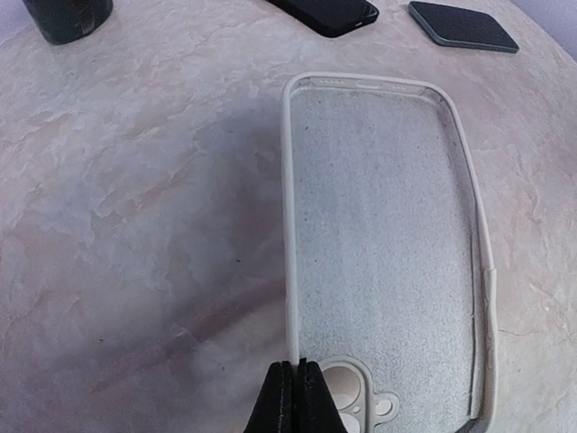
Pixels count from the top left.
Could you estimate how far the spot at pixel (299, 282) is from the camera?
10 cm.
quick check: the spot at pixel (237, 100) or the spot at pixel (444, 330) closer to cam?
The spot at pixel (444, 330).
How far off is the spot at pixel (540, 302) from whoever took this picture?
17 cm.
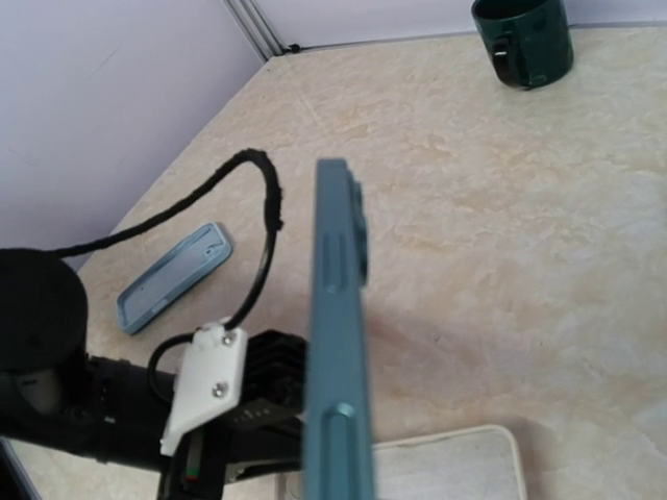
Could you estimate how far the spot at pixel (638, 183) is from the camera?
37 cm.
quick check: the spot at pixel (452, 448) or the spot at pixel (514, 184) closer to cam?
The spot at pixel (452, 448).
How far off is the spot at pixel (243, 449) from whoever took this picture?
27 cm.
